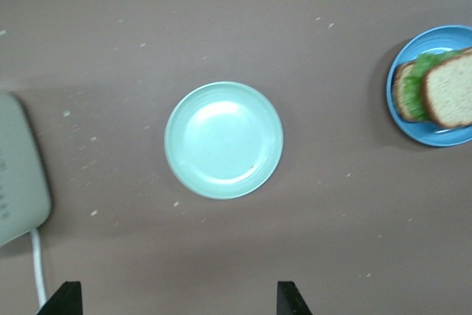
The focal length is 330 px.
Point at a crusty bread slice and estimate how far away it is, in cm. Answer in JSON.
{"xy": [446, 87], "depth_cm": 51.6}
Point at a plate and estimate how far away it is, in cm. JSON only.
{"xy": [224, 129], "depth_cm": 57.9}
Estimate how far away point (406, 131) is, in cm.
55.8
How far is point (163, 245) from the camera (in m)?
0.607
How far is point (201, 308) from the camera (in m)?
0.619
